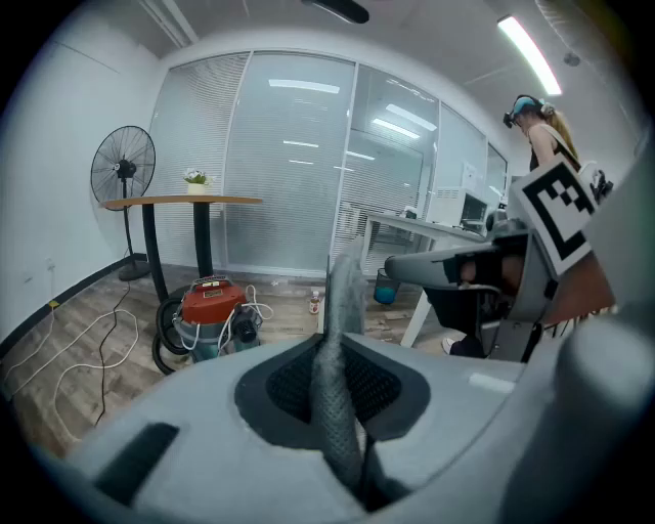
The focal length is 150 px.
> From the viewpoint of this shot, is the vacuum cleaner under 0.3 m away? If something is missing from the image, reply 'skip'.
nope
